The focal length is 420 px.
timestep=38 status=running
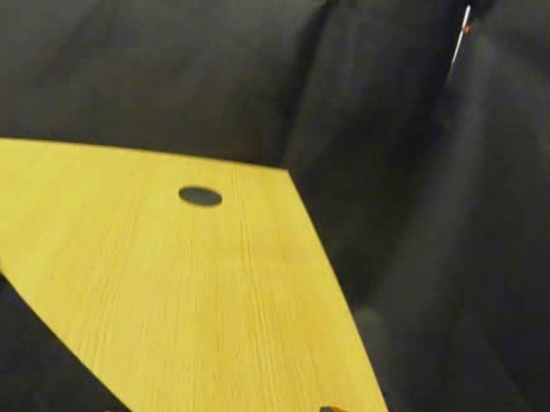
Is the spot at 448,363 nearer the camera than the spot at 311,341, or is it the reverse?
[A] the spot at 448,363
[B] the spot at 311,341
[B]

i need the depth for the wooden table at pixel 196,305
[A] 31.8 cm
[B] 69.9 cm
[A]

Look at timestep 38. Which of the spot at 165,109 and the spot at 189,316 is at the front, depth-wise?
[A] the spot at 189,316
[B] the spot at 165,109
[A]

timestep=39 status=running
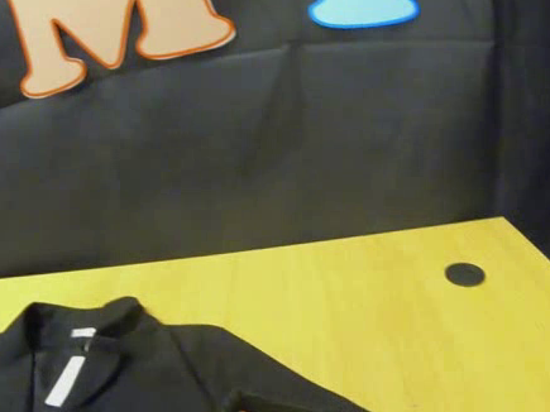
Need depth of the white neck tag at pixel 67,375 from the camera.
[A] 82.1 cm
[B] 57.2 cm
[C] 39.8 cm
[C]

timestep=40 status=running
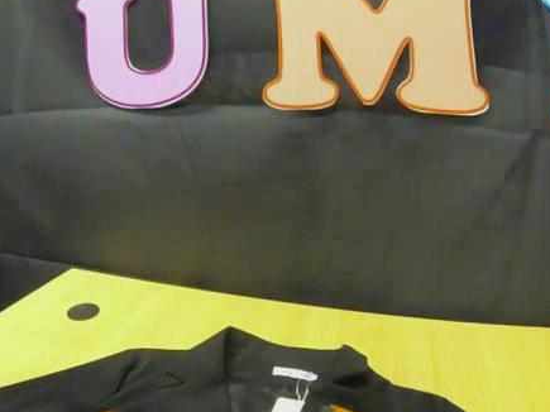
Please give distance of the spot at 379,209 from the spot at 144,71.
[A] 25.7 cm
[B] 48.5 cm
[B]

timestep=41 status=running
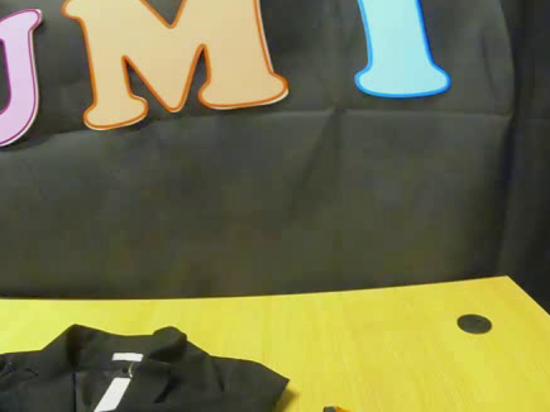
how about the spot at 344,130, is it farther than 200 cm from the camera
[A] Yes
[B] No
[B]

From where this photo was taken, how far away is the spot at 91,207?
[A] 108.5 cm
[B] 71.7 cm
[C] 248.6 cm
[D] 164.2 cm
[B]

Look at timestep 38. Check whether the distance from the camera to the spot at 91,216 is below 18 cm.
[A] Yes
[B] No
[B]

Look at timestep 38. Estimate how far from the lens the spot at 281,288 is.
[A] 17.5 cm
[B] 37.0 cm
[B]

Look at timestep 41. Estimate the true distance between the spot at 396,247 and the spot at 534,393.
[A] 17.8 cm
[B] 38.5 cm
[B]

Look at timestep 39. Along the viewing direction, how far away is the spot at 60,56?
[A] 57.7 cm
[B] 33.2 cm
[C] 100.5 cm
[A]

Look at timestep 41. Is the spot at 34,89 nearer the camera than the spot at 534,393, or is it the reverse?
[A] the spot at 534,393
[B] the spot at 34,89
[A]

